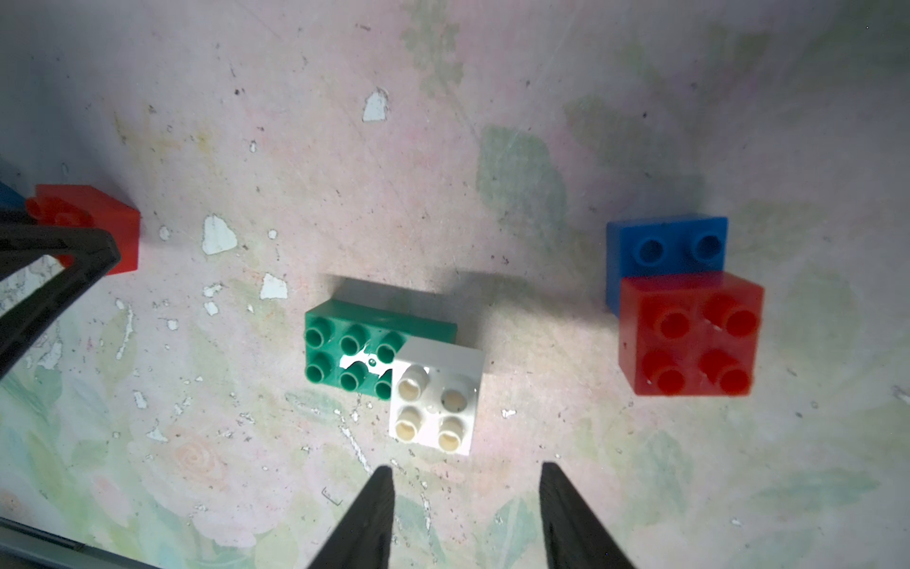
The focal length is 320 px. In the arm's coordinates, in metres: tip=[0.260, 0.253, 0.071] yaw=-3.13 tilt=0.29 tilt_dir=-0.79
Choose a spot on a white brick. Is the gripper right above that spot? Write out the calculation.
White brick: at (436, 395)
Going straight down, the gripper lands at: (468, 436)
Error right in the image ≈ -0.012 m
Error up in the image ≈ 0.013 m
Image right, in the arm's axes = (cos(yaw), sin(yaw)) = (cos(-3.13), sin(-3.13)) = (-1.000, -0.012)
Image up, in the arm's axes = (-sin(yaw), cos(yaw)) = (0.012, -1.000)
Move = error right * image right + error up * image up = -0.012 * (-1.000, -0.012) + 0.013 * (0.012, -1.000) = (0.012, -0.013) m
New position = tip + move = (0.260, 0.253) + (0.012, -0.013) = (0.272, 0.240) m
Length of the move = sqrt(0.012^2 + (-0.013)^2) = 0.018 m
Lined up (within 0.02 m)? 0.018 < 0.02, so yes
